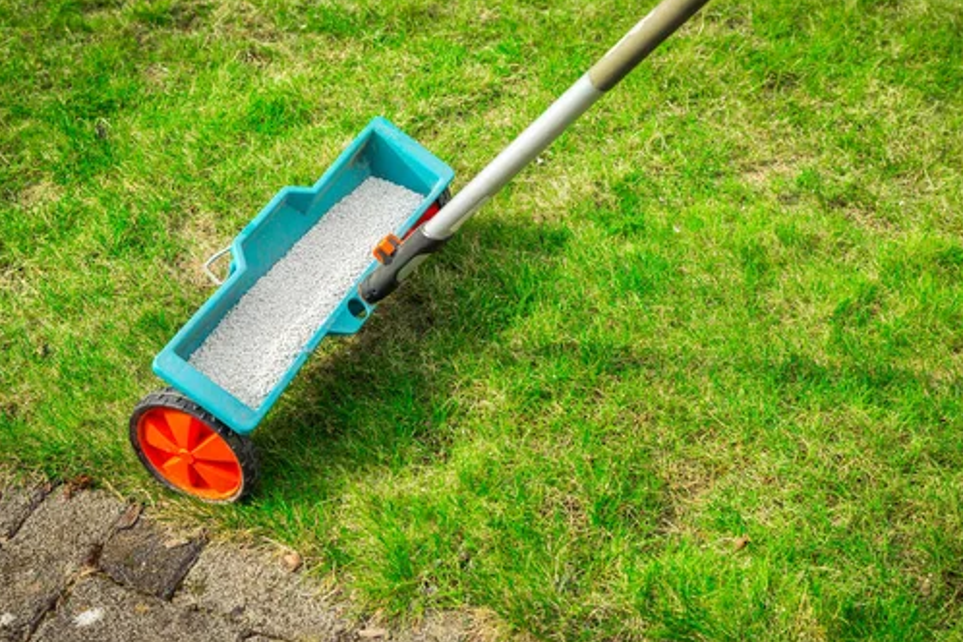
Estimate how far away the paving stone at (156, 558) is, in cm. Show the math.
Edges: (105, 543), (186, 574)
True span ≈ 25.6 cm
Apparent span = √((186 − 105)² + (574 − 543)²) = 87 px
Focal length ≈ 990 px
Depth = focal length × true span ÷ apparent span = 990 × 25.6 ÷ 87 = 291.3 cm
